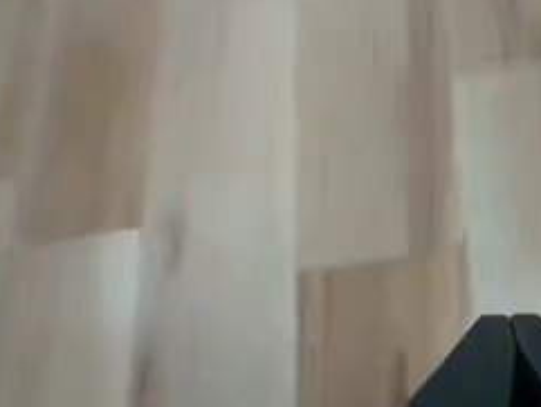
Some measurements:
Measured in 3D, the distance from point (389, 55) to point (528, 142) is 0.05 m.
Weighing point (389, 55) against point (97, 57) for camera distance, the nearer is point (389, 55).
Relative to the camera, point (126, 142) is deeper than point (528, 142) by 0.05 m.
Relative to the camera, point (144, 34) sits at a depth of 0.23 m.
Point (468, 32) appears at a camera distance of 0.19 m.
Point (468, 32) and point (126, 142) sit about 0.10 m from each other.
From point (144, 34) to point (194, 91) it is 0.03 m.
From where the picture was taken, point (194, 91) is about 0.22 m away.
